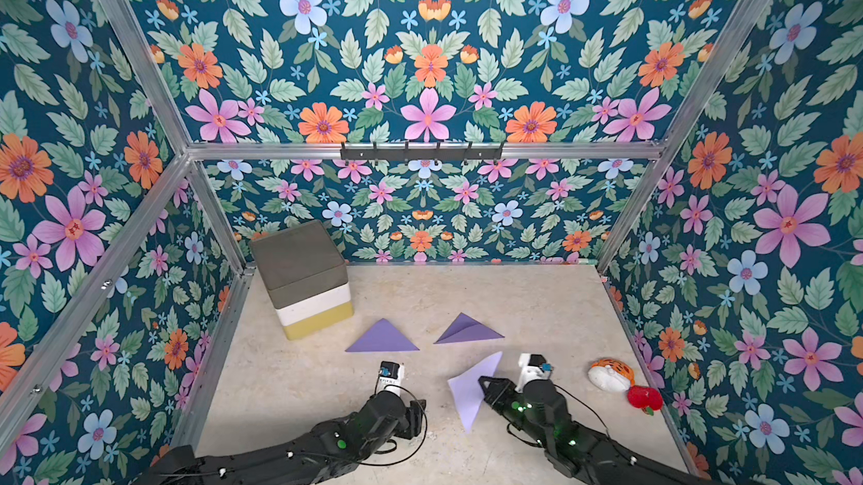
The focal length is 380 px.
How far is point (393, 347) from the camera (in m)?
1.032
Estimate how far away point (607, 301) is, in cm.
114.0
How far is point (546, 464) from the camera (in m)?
0.843
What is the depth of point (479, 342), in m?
1.048
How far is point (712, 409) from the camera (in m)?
0.839
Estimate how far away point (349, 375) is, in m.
0.986
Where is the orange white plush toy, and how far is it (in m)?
(609, 374), 0.907 m
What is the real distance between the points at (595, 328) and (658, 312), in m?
0.156
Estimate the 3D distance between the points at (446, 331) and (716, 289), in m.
0.620
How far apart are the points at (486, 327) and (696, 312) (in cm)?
49.0
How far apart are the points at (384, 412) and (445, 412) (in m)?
0.346
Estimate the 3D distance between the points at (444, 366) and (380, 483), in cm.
32.4
